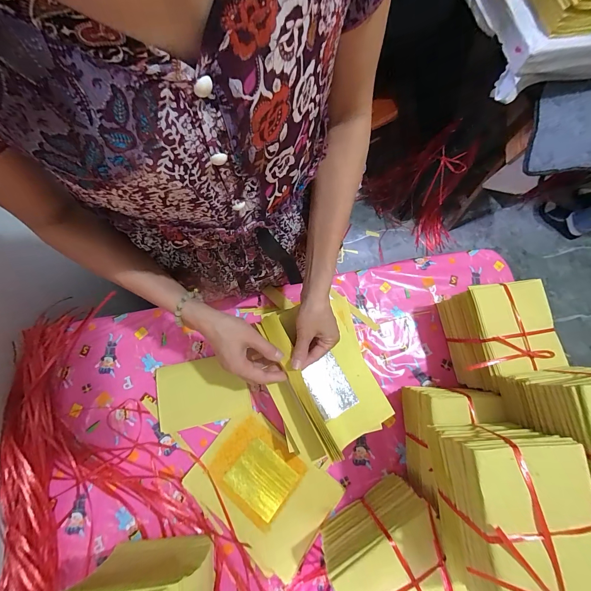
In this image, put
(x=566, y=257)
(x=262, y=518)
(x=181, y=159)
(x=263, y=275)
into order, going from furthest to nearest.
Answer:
1. (x=566, y=257)
2. (x=262, y=518)
3. (x=263, y=275)
4. (x=181, y=159)

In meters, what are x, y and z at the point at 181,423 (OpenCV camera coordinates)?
(-0.205, 0.230, 0.521)

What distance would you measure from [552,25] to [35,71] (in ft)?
3.25

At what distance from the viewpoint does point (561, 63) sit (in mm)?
801

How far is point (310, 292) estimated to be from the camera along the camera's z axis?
0.41 metres

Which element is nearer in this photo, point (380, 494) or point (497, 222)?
point (380, 494)

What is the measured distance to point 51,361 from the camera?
52.8cm

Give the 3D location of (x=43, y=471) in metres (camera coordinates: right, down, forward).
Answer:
(-0.424, 0.296, 0.488)

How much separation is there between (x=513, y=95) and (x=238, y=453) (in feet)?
3.57

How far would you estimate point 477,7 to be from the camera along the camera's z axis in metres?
0.77

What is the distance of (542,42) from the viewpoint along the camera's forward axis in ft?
2.18

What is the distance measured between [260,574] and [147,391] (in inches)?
14.34

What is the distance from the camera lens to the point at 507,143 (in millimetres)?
1012

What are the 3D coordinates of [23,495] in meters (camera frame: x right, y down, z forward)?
(-0.445, 0.328, 0.475)

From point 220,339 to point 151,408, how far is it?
0.897ft

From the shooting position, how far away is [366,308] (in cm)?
59.2

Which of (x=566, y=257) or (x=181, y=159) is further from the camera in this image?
(x=566, y=257)

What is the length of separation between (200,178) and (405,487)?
52.0 cm

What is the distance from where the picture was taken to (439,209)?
1.41 metres

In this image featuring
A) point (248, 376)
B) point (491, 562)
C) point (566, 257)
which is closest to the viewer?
point (491, 562)

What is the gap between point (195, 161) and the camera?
218 mm

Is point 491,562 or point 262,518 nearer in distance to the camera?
point 491,562

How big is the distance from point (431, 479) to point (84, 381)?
609 millimetres
